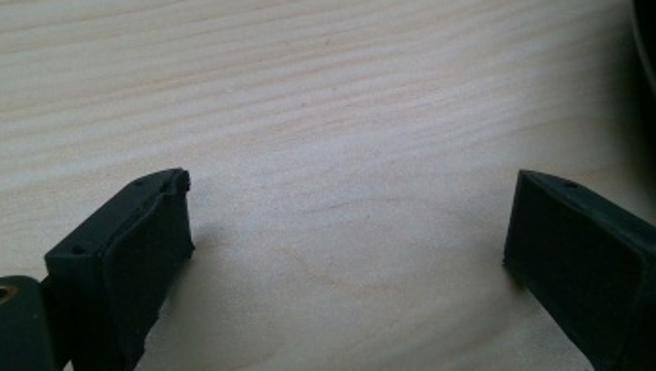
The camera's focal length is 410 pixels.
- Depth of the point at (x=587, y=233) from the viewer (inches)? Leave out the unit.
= 3
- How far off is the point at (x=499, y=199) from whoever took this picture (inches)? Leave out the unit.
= 4
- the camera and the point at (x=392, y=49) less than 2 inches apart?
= nope
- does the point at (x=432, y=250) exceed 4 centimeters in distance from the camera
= yep
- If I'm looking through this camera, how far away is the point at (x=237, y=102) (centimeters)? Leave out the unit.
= 13
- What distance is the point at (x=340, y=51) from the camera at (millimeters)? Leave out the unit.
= 136
